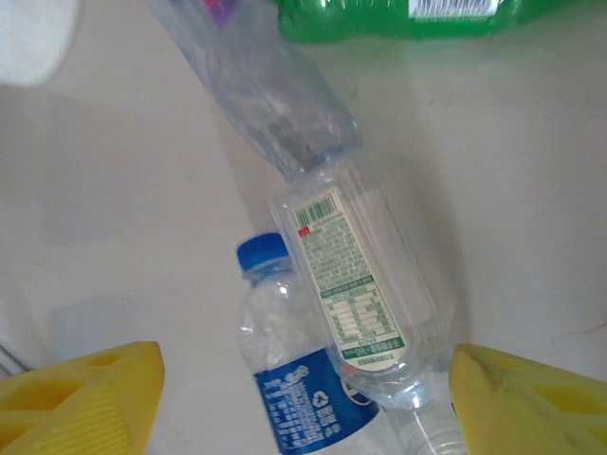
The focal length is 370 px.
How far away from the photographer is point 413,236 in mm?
143

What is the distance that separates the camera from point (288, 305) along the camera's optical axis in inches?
7.93

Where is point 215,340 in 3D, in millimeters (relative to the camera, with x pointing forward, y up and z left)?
(286, -87, 66)

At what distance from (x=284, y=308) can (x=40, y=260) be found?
0.371 metres

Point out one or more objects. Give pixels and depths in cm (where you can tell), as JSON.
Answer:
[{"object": "crumpled clear bottle", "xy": [266, 85]}, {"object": "labelled clear bottle", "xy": [361, 294]}, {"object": "blue-capped bottle", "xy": [294, 379], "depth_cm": 18.1}]

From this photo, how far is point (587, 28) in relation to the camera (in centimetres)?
15.3

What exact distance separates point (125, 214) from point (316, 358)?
0.235 meters

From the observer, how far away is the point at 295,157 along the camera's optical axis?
17.7 cm

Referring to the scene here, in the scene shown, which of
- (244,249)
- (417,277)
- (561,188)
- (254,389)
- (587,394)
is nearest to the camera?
(587,394)

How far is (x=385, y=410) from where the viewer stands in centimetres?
21.6

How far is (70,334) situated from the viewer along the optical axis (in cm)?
40.7

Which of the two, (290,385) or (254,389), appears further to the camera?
(254,389)

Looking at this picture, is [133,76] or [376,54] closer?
[376,54]

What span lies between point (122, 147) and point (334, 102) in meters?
0.225

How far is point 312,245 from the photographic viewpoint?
16.4 centimetres

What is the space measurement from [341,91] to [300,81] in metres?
0.041

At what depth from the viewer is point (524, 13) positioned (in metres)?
0.134

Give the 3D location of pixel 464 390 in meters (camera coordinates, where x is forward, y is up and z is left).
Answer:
(0.087, -0.038, -0.038)
